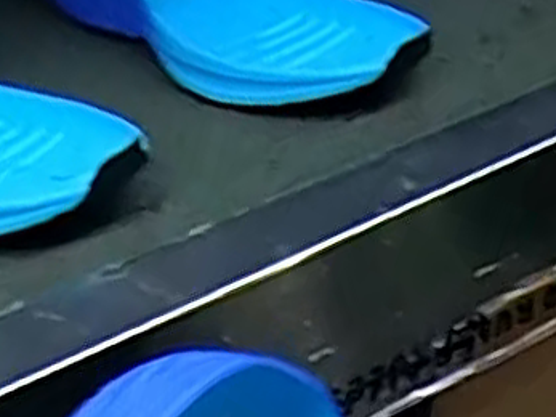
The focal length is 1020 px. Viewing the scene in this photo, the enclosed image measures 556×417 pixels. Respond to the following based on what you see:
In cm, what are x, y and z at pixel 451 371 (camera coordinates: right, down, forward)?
(7.9, 7.4, 46.0)

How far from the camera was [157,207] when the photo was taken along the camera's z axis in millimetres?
431

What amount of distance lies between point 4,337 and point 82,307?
0.029 meters

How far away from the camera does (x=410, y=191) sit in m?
0.413

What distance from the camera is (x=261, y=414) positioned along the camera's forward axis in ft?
0.970

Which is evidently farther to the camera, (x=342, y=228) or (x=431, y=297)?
(x=431, y=297)

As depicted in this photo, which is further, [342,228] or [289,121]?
[289,121]

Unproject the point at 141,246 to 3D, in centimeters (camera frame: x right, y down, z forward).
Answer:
(-5.3, 1.5, 39.7)

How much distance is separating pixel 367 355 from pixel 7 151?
0.177 m

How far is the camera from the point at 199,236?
39.7 cm

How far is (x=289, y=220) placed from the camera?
0.406 m

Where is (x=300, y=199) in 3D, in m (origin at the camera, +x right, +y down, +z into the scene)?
(0.009, -0.003, 0.417)

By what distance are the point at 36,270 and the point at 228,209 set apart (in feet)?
0.261

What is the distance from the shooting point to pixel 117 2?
560 mm

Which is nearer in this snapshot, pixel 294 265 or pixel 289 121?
pixel 294 265

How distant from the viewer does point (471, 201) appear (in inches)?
16.90

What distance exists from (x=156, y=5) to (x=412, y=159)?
0.576 ft

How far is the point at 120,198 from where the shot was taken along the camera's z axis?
43.4cm

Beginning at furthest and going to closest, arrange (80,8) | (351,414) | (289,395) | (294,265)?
(80,8) > (351,414) > (294,265) > (289,395)

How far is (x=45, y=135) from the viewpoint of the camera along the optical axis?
0.447 meters

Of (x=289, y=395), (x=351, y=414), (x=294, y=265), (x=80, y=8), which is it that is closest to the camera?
(x=289, y=395)

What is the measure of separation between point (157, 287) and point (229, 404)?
0.090 metres

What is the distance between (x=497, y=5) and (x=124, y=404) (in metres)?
0.402
